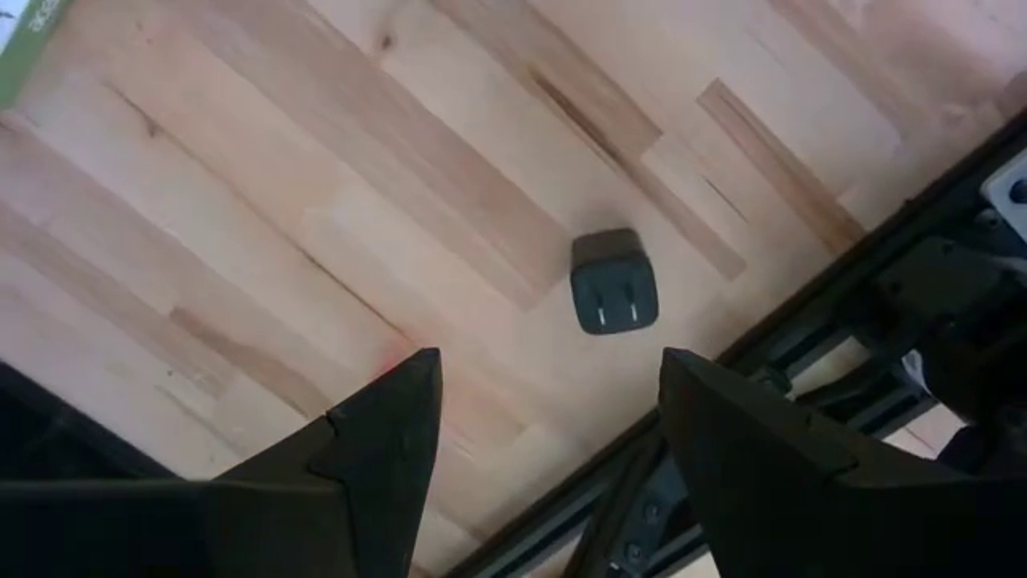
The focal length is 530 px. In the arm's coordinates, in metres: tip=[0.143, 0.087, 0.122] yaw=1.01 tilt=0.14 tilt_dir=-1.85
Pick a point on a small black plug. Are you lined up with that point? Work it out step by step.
Small black plug: at (615, 288)
Where the gripper would land: (576, 212)
Error right in the image ~ 0.017 m
Error up in the image ~ -0.019 m
Image right, in the arm's axes = (cos(yaw), sin(yaw)) = (cos(1.01), sin(1.01)) = (0.532, 0.847)
Image up, in the arm's axes = (-sin(yaw), cos(yaw)) = (-0.847, 0.532)
Move = error right * image right + error up * image up = 0.017 * (0.532, 0.847) + (-0.019) * (-0.847, 0.532) = (0.025, 0.004) m
Target = tip + move = (0.143, 0.087) + (0.025, 0.004) = (0.168, 0.091) m
Length of the move = sqrt(0.025**2 + 0.004**2) = 0.025 m
Lined up (within 0.02 m)? 0.025 >= 0.02, so no
